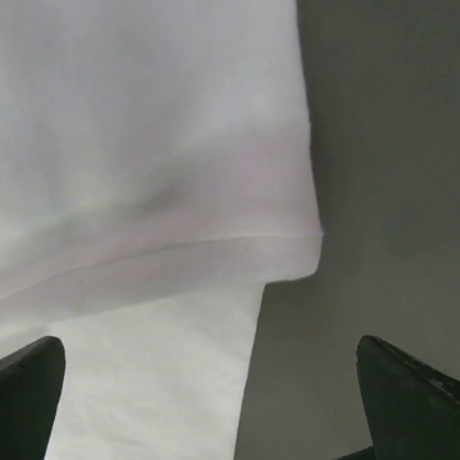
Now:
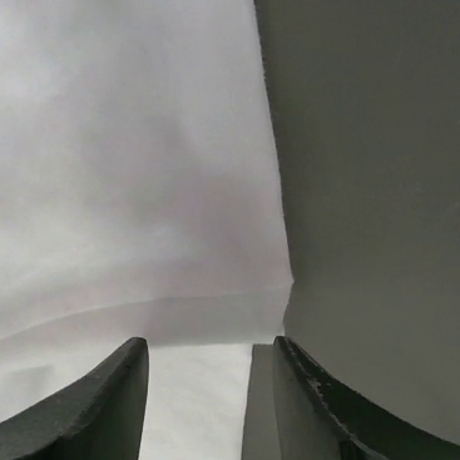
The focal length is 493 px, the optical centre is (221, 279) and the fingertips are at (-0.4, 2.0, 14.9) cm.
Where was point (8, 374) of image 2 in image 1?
[7, 336]
